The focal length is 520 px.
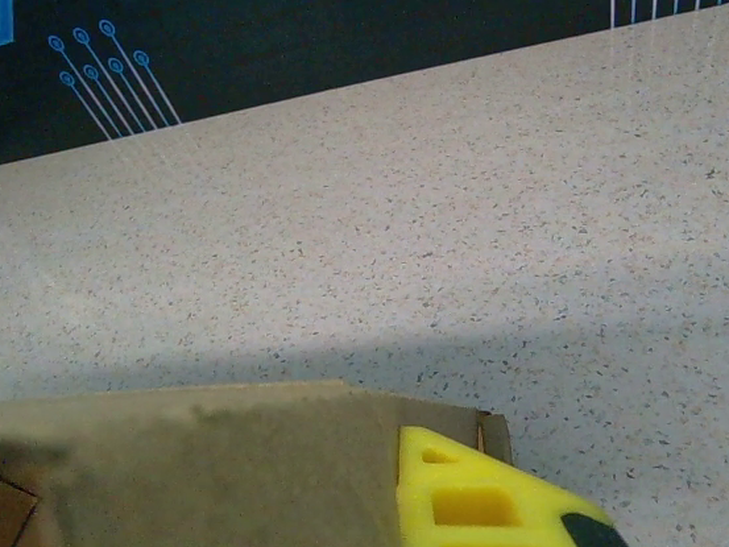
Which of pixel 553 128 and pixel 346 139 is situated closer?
pixel 553 128

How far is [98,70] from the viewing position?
617mm

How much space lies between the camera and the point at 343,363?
0.313 meters

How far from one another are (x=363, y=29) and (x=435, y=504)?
0.542 m

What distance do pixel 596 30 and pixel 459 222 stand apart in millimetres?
286

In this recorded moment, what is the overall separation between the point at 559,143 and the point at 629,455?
0.248m

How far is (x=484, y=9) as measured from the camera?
1.624 feet

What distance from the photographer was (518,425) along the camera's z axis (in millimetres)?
251

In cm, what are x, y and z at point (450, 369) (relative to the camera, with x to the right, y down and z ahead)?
(4.8, 5.3, 28.6)

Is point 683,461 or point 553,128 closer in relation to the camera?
point 683,461

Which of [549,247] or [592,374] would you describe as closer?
[592,374]

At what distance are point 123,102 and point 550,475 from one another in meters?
0.638

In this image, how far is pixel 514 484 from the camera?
7.0cm

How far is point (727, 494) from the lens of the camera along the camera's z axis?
20.3 centimetres

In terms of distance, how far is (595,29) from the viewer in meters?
0.490

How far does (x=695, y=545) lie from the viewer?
0.641 feet

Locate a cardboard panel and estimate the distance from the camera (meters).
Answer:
(202, 475), 0.044 meters

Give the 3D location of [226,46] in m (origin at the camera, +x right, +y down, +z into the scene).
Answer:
(-0.151, -0.249, 0.568)
